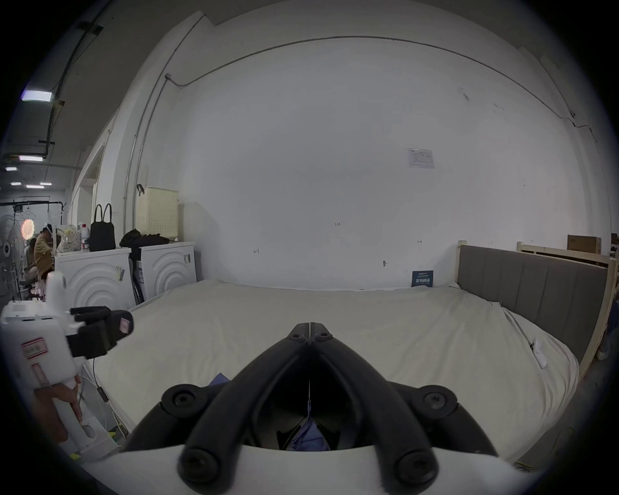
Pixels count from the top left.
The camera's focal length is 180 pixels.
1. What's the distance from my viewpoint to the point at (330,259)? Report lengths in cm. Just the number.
132
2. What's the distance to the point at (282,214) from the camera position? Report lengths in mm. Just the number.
1372
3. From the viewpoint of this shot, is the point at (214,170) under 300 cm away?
yep
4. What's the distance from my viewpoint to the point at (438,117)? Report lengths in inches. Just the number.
41
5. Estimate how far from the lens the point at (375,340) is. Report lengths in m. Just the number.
0.58
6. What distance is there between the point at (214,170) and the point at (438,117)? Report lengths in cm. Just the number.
209
